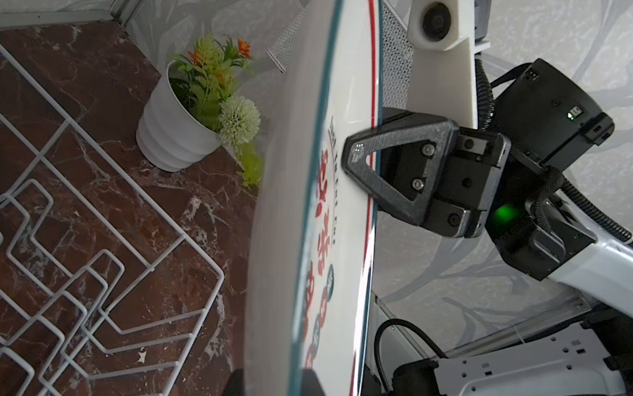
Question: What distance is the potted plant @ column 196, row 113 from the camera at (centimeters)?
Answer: It's 48.1 cm away.

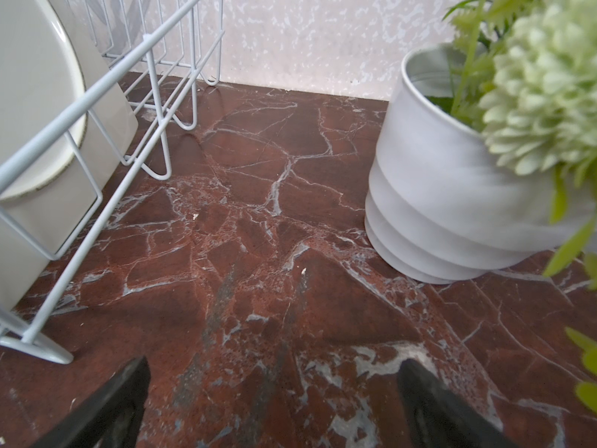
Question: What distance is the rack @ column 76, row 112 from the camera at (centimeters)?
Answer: It's 9.0 cm away.

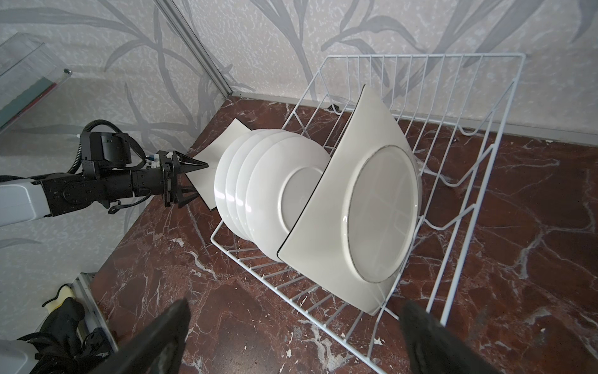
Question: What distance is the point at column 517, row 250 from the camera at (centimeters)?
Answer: It's 31.6 cm away.

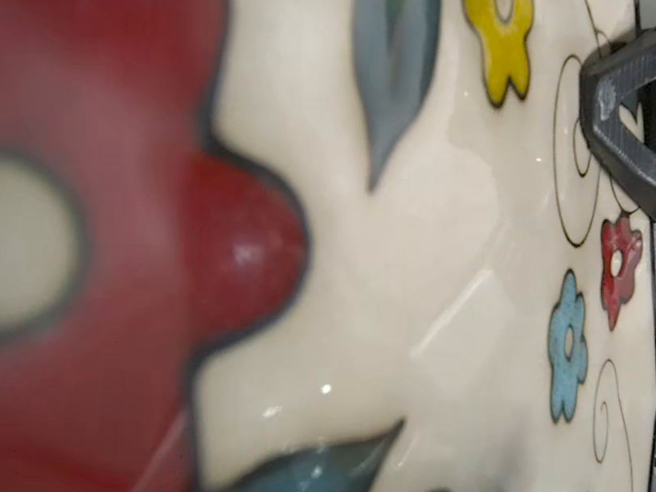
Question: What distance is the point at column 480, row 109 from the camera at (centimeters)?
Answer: It's 7.7 cm away.

